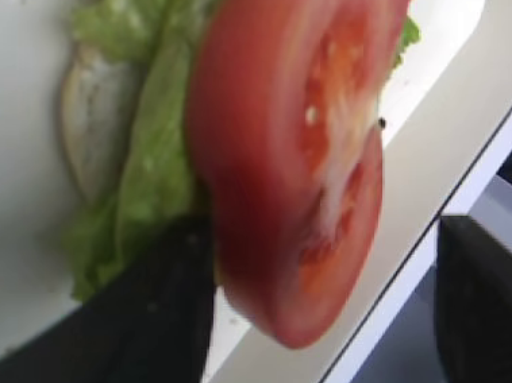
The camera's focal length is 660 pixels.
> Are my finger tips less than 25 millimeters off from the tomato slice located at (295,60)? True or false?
False
